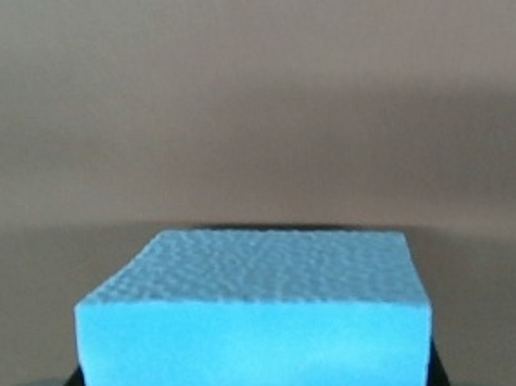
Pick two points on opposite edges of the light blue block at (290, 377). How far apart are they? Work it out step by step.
Physical size ≈ 5.8 cm
Edge pixels: (86, 377), (425, 377)
Apparent size = 425 - 86 = 339 px
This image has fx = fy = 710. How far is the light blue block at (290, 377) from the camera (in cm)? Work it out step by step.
Distance = focal length · physical size / apparent size = 710 · 5.8 / 339 = 12.1 cm
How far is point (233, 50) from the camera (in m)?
0.178
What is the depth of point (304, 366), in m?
0.119
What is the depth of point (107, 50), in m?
0.178
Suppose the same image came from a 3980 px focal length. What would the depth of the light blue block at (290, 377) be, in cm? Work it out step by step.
Distance = focal length · physical size / apparent size = 3980 · 5.8 / 339 = 68.1 cm
